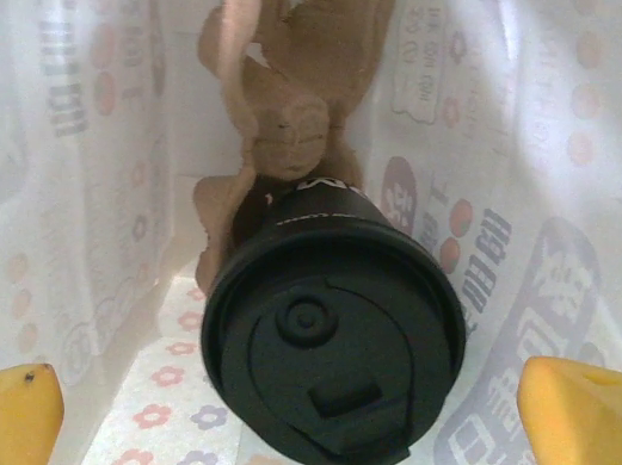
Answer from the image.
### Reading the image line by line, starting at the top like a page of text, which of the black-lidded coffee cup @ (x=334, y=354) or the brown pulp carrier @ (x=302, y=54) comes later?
The black-lidded coffee cup.

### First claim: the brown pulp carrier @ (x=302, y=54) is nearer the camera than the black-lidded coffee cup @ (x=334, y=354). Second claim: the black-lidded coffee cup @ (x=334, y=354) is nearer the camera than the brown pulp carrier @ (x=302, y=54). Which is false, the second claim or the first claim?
The first claim.

